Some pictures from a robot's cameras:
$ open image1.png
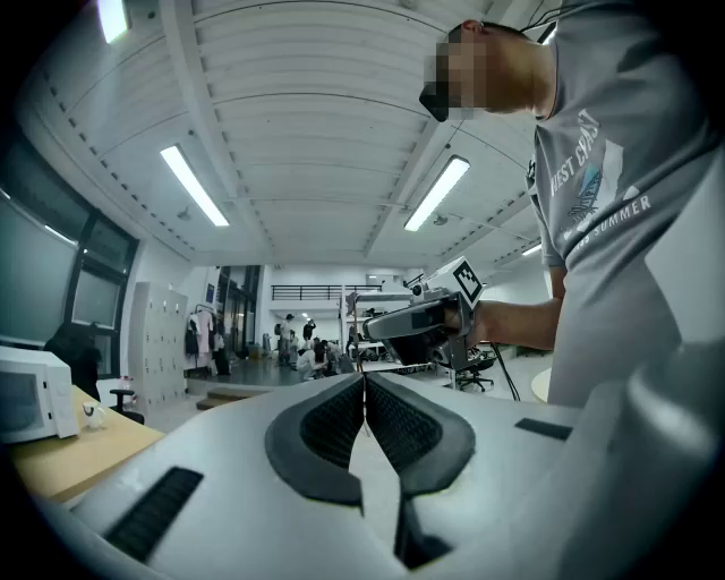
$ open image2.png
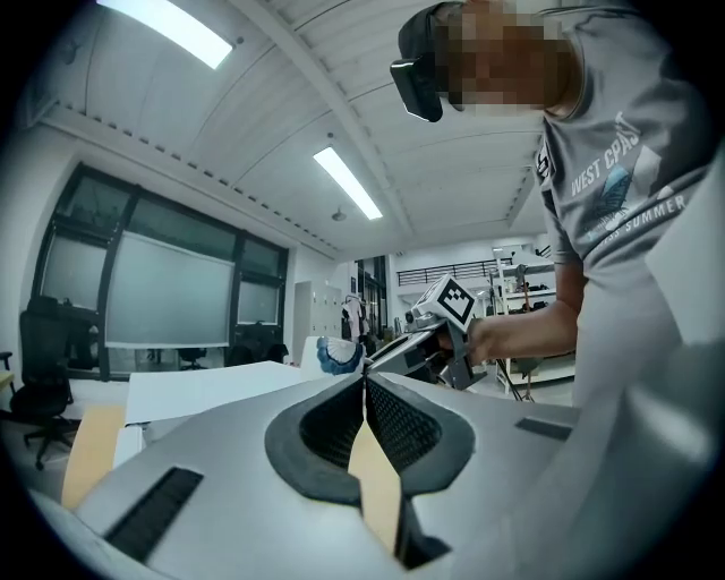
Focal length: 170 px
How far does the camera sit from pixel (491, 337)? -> about 0.23 m
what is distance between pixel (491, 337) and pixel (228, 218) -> about 2.79 m
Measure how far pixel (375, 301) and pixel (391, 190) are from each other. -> about 2.76 m
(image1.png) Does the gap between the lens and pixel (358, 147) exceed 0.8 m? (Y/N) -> Y
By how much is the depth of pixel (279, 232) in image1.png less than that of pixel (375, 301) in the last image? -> 1.69 m
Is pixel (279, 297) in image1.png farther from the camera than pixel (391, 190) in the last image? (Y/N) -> Y
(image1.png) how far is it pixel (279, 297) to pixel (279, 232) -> about 1.73 m
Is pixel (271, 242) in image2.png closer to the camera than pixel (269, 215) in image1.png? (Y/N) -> N
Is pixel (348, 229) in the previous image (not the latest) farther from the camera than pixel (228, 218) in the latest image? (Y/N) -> Y
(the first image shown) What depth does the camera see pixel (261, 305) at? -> about 3.64 m
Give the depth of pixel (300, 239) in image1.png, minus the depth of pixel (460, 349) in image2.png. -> 2.58 m
